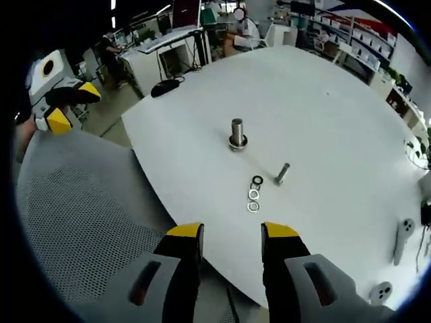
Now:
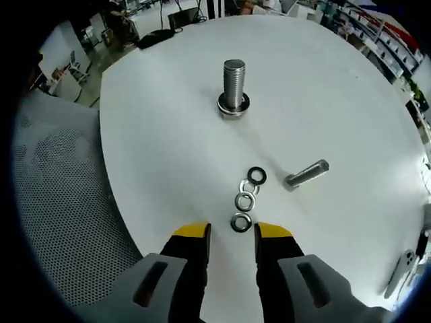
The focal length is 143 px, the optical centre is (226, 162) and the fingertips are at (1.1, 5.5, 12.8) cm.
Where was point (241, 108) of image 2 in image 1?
[243, 144]
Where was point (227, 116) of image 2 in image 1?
[235, 149]
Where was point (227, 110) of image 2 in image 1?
[235, 146]
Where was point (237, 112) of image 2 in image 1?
[241, 146]
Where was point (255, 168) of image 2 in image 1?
[256, 176]
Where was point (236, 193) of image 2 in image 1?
[247, 192]
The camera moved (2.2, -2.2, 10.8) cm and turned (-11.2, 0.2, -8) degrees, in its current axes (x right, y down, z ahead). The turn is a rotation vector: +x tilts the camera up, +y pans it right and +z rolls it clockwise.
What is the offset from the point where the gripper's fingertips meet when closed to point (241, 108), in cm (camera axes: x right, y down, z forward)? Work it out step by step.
In image 1: (243, 144)
Lens distortion: small
Corrected for the turn = (243, 144) rotated by (11.2, -0.2, 8) degrees = (248, 117)
Parallax in y = 117 - 108 = 9 px, too small to triangulate
Depth ≈ 14.4 cm
Right of the camera ≈ 1.6 cm
Down from the camera ≈ -5.7 cm
From the fingertips = (right, down, depth) - fingertips = (1.6, -5.7, 14.4) - (1.1, 5.5, 12.8) = (0.5, -11.2, 1.6) cm
Is that point where the fingertips would close? no
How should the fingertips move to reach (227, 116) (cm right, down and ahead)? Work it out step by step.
In image 1: (235, 149)
Lens distortion: small
Corrected for the turn = (235, 149) rotated by (11.2, -0.2, 8) degrees = (239, 121)
Parallax in x = 239 - 227 = 12 px
Pixels from centre = 239 - 226 = 13 px
Depth = (focal length * move right - pixels from centre * move ahead) / parallax = (143 * 2.2 - 13 * 10.8) / 12 = (314.6 - 140.4) / 12 = 174.2 / 12 = 14.5 cm
Right of the camera ≈ 0.1 cm
Down from the camera ≈ -4.9 cm
From the fingertips = (right, down, depth) - fingertips = (0.1, -4.9, 14.5) - (1.1, 5.5, 12.8) = (-1.0, -10.4, 1.7) cm
Is that point where the fingertips would close? no
